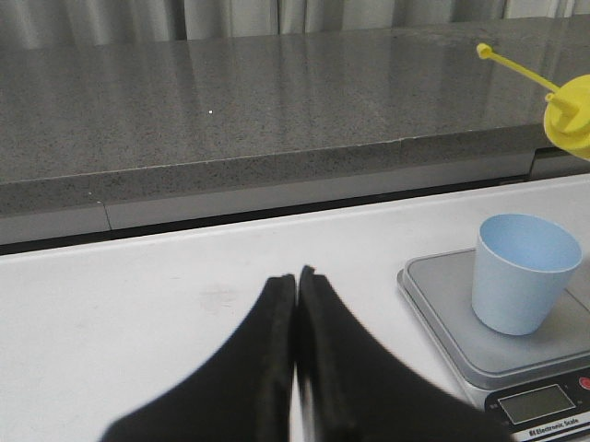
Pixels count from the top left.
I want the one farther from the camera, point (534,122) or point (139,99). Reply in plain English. It would be point (139,99).
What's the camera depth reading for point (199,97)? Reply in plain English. About 71.7 cm.
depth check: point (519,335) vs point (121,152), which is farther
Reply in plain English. The more distant is point (121,152).
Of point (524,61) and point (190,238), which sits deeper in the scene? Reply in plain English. Point (524,61) is further away.
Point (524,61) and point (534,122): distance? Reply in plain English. It's about 31.3 cm.
